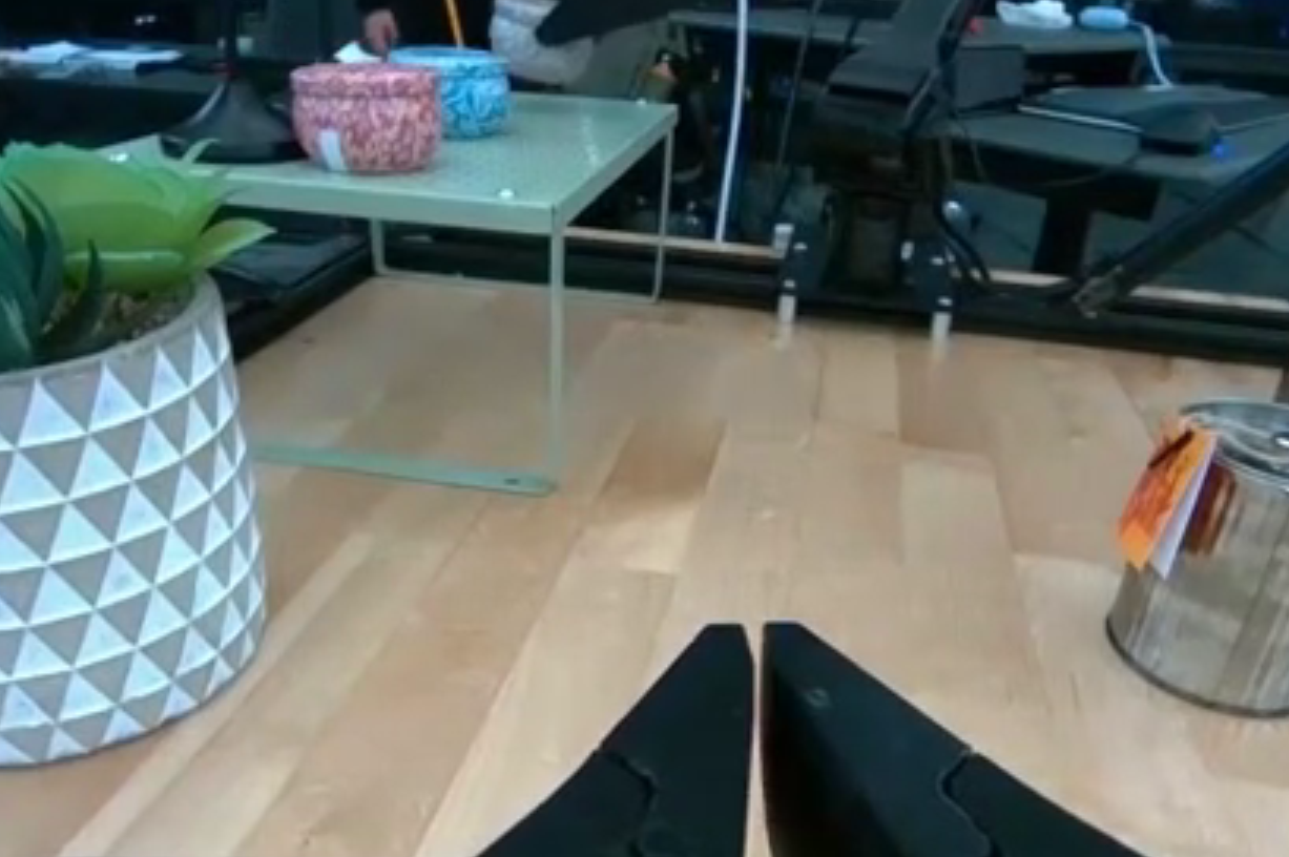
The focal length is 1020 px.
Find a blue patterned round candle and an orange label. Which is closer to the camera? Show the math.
Blue patterned round candle: at (471, 70), depth: about 51.1 cm
Orange label: at (1164, 493), depth: about 35.0 cm
Comparison: 35.0 < 51.1
Answer: orange label
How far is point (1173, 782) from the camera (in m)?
0.319
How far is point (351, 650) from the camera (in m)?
0.358
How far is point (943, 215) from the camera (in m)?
0.704
